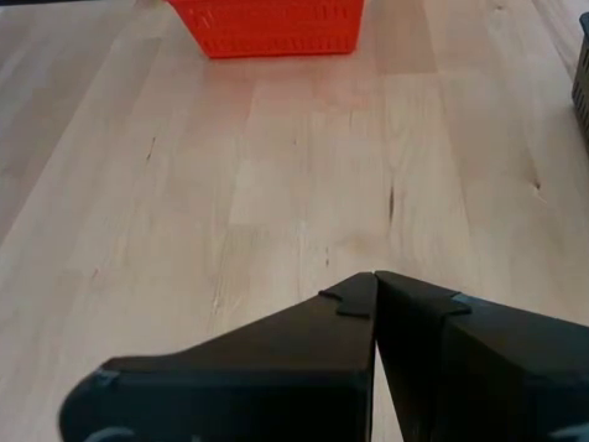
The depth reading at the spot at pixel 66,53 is 370 millimetres.
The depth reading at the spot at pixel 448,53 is 315 millimetres.
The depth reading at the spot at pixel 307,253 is 224 millimetres.
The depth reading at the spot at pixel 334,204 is 241 millimetres.
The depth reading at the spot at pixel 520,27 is 325 millimetres.
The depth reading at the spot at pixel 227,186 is 259 millimetres.
